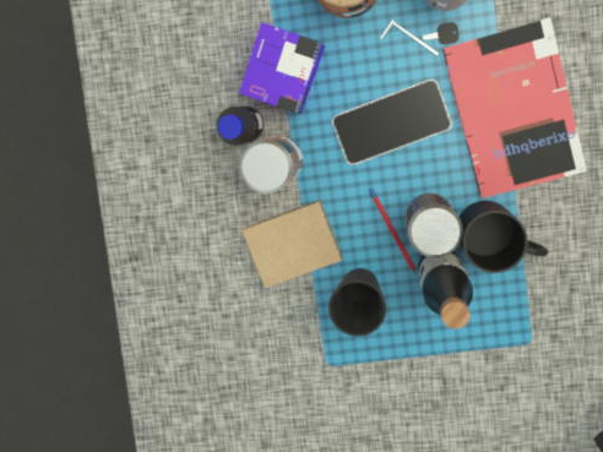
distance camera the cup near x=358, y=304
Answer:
about 1005 mm
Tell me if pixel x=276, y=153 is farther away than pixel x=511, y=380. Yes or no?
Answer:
no
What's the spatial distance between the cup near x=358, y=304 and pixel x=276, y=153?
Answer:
about 263 mm
